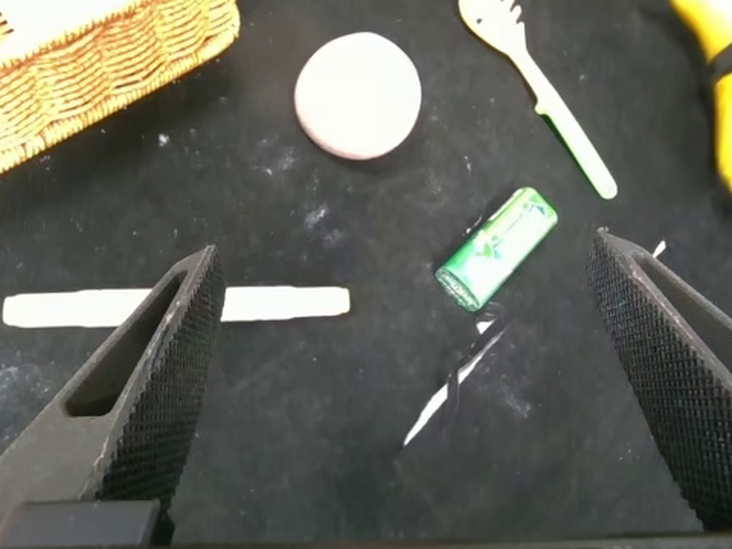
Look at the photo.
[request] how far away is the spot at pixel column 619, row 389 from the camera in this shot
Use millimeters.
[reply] The spot at pixel column 619, row 389 is at a depth of 296 mm.
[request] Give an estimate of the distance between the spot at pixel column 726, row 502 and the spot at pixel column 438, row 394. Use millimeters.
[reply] The spot at pixel column 726, row 502 and the spot at pixel column 438, row 394 are 189 mm apart.
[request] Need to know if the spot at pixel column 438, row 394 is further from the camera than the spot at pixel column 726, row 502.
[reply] yes
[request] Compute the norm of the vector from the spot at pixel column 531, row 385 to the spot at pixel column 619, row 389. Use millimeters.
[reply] The spot at pixel column 531, row 385 and the spot at pixel column 619, row 389 sit about 62 mm from each other.
